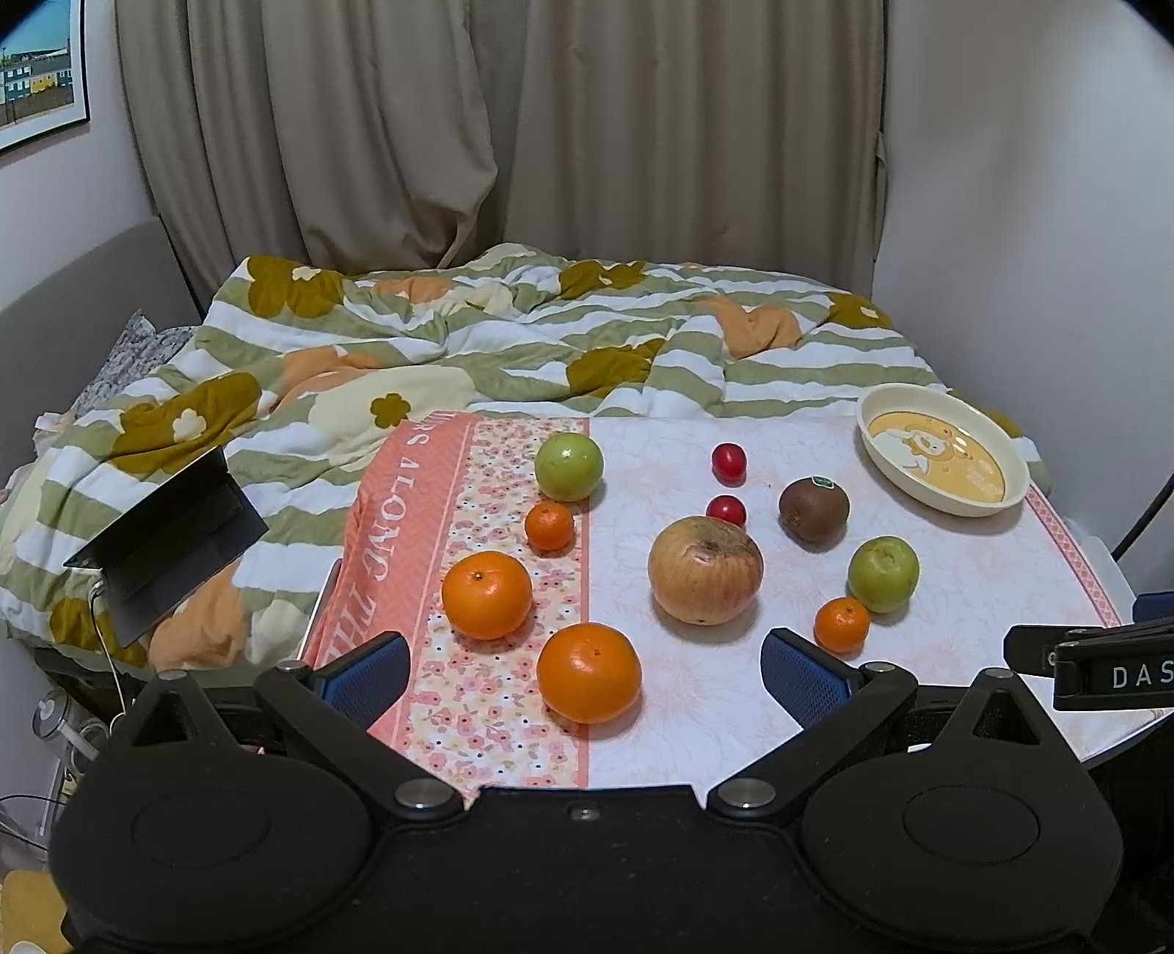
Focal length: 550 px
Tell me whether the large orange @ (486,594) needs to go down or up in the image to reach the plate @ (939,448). up
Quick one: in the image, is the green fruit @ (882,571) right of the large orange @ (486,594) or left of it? right
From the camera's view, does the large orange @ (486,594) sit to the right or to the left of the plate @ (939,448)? left
